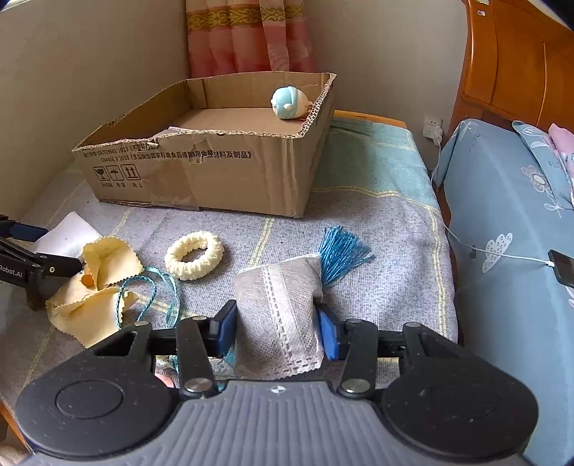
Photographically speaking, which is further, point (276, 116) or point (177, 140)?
point (276, 116)

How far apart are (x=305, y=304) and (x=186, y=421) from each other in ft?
0.303

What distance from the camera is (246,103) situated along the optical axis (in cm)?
39.1

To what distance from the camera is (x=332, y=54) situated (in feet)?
2.835

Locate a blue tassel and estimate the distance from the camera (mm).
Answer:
(341, 251), 199 mm

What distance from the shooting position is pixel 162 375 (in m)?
0.135

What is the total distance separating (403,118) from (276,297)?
1180 mm

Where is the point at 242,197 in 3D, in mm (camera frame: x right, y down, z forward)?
(-29, -41, 220)

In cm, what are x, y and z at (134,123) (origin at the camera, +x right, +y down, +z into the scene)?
(-19.8, -17.1, 30.5)

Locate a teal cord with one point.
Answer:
[155, 287]

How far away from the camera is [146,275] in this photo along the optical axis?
7.97 inches

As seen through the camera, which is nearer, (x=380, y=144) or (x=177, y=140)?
(x=177, y=140)

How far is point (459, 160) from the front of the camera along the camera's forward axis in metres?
0.750

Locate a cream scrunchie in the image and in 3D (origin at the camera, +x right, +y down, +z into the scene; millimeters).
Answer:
(194,253), at (-68, 6, 214)

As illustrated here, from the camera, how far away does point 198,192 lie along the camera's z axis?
22.7 centimetres

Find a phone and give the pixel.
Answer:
[563,267]

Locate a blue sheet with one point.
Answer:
[520, 215]

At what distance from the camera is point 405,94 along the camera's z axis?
0.906 metres

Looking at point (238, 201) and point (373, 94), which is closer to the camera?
point (238, 201)

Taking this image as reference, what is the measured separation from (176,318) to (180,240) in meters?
0.066

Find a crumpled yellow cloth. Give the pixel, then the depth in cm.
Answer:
(104,258), 19.7 cm

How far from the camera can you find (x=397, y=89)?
0.900 meters

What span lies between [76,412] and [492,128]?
1.115 m
